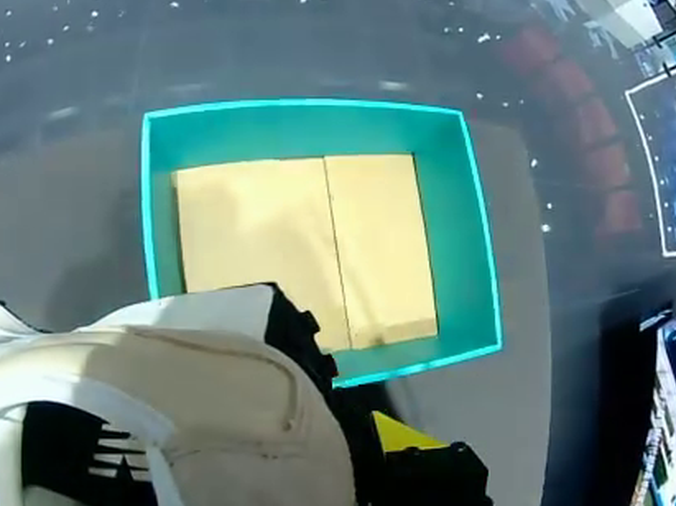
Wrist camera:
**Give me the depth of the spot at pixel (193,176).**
430 mm

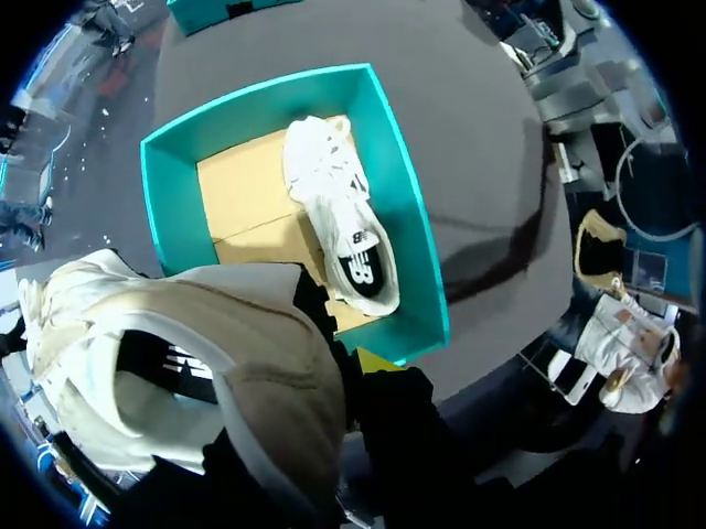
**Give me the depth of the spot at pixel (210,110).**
196 mm

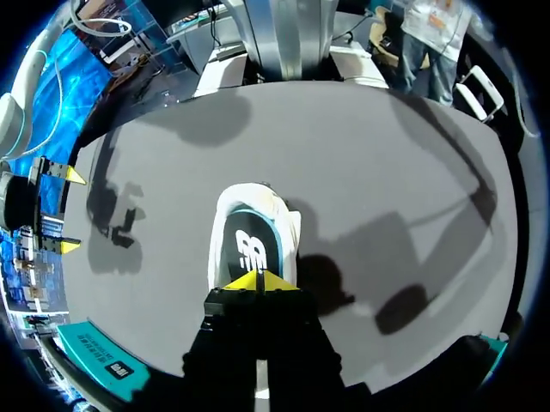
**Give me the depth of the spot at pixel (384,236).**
217 mm

